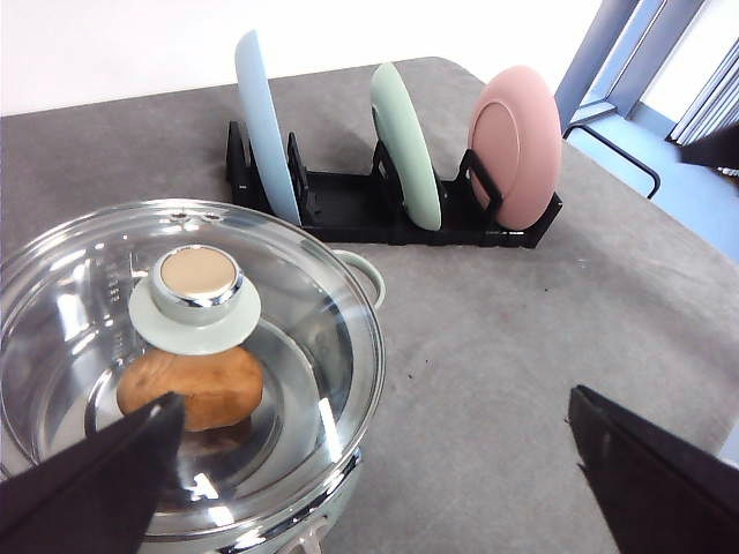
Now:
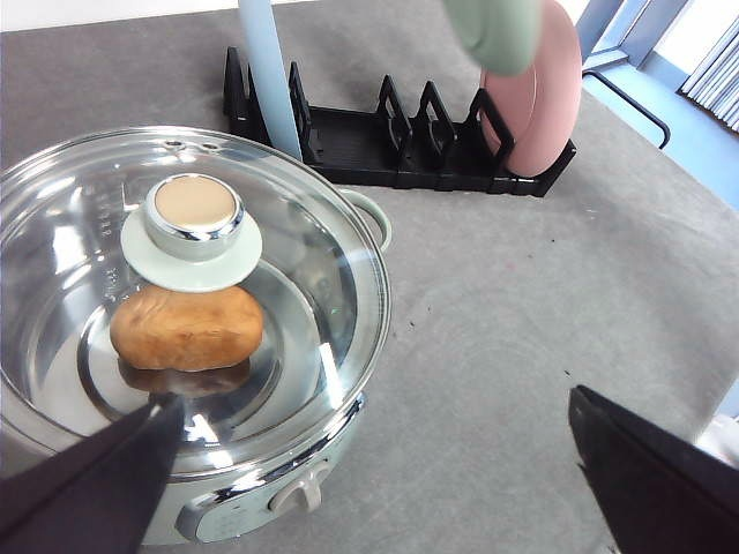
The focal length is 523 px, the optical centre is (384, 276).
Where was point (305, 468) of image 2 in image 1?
[304, 524]
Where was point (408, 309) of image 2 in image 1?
[406, 362]
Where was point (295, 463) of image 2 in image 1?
[294, 519]
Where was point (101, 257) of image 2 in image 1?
[109, 322]
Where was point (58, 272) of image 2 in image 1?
[67, 339]
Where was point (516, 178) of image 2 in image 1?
[507, 231]
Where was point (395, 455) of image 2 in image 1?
[396, 510]
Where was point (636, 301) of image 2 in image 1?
[631, 347]
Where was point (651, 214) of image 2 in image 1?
[641, 260]
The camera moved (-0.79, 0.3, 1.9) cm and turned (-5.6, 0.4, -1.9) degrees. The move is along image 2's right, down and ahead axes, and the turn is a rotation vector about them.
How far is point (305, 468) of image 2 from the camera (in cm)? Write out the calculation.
Same point in image 1: (304, 524)
Lens distortion: small
With the camera's turn undone = (304, 524) rotated by (5.6, -0.4, 1.9) degrees = (296, 462)
Parallax in x = 296 - 305 = -9 px, too small to triangulate
Depth by eye ~ 28.9 cm
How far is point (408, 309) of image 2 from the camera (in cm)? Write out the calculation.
Same point in image 1: (406, 362)
Lens distortion: small
With the camera's turn undone = (406, 362) rotated by (5.6, -0.4, 1.9) degrees = (400, 311)
Parallax in x = 400 - 408 = -8 px, too small to triangulate
Depth by eye ~ 52.1 cm
